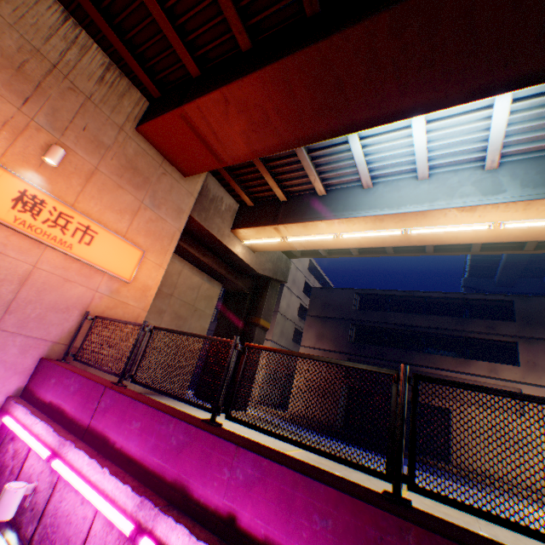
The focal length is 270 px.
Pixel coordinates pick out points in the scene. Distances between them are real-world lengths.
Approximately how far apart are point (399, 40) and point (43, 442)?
9361mm

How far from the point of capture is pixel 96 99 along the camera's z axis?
292 inches

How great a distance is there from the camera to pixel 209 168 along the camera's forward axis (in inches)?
360

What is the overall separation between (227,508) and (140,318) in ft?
22.0

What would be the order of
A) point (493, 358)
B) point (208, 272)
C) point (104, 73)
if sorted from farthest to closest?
point (493, 358) → point (208, 272) → point (104, 73)

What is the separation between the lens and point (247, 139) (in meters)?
7.63

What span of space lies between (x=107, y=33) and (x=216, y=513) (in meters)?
10.7

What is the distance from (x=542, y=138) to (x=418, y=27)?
5449 millimetres

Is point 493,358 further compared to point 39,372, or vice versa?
point 493,358

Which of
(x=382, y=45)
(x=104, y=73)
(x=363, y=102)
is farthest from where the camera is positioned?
(x=104, y=73)

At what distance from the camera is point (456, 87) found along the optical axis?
5.25m

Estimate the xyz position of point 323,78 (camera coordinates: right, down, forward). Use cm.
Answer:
(106, -405, 570)

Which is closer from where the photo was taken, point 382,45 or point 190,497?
point 190,497

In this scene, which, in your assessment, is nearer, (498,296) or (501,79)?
(501,79)

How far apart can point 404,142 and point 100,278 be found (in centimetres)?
964

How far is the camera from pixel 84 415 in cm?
481

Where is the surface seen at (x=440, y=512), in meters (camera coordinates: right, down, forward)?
(3.75, 5.34, 6.07)

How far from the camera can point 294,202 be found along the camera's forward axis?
1145 centimetres

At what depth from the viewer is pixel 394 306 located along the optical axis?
79.4 feet

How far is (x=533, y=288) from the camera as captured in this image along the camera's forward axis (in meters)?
38.9

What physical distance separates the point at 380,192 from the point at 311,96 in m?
4.68

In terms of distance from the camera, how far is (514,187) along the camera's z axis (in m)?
7.50

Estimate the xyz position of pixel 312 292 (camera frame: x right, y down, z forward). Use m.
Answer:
(4.02, 2.03, 27.64)
